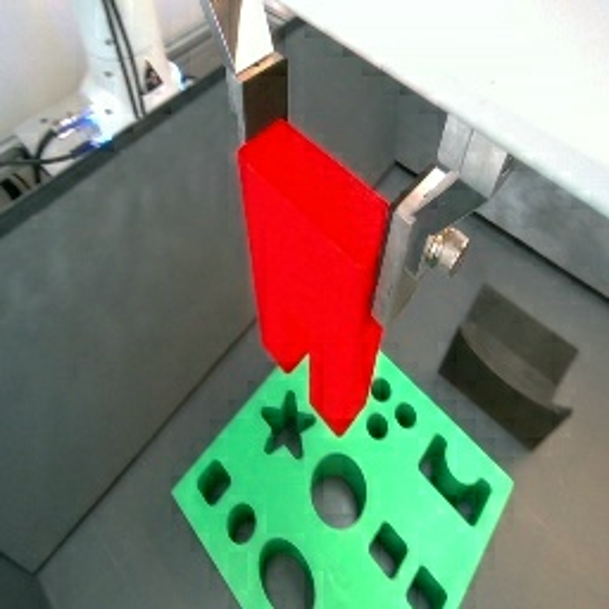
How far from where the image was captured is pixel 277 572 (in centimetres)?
35.8

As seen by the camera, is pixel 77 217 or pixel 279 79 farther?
pixel 77 217

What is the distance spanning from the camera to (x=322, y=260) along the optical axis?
133 millimetres

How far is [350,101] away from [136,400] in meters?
0.442

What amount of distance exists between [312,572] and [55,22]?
0.912 m

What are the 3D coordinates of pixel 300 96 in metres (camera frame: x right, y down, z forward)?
(0.005, -0.223, 0.522)

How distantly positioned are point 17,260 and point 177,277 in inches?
5.88

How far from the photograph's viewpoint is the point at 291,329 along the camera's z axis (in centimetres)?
18.3

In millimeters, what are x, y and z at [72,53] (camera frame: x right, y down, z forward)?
(-488, -414, 801)

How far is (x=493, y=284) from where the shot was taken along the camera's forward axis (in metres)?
0.521

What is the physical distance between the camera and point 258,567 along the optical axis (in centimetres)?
31.7

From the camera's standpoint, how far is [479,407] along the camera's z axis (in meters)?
0.436

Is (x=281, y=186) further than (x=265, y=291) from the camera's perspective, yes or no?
No

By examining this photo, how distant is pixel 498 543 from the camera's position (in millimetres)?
369

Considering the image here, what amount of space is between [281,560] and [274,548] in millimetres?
22

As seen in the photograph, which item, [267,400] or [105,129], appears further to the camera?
[105,129]

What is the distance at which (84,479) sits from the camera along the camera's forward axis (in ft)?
1.241

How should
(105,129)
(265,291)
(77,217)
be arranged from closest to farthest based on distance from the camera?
(265,291)
(77,217)
(105,129)

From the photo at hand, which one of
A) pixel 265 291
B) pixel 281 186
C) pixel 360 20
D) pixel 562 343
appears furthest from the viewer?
pixel 562 343

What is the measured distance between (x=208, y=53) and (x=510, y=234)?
0.729 meters

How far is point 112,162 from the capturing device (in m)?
0.391

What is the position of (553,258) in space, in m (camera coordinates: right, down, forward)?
(0.365, -0.053, 0.527)

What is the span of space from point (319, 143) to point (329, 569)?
414mm
